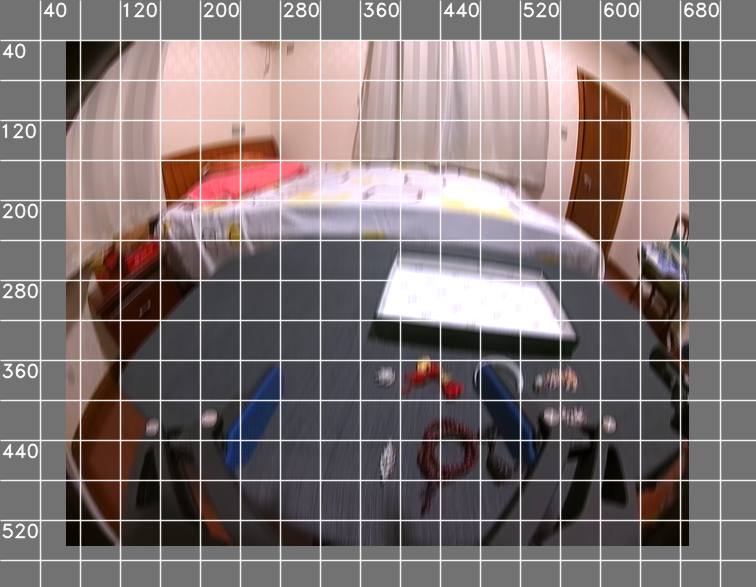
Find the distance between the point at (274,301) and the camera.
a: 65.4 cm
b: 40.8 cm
b
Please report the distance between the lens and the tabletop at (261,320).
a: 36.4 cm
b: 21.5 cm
a
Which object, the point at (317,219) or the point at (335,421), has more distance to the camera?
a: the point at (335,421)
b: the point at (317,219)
b
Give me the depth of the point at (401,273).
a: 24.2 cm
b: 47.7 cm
b
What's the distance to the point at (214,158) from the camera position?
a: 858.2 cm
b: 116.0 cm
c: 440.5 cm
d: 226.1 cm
b
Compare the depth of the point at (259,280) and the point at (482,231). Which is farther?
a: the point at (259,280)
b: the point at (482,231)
b
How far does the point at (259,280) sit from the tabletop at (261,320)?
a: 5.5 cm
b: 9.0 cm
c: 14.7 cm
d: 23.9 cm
c
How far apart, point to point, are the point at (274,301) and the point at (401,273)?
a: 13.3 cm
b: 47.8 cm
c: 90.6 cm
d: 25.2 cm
d
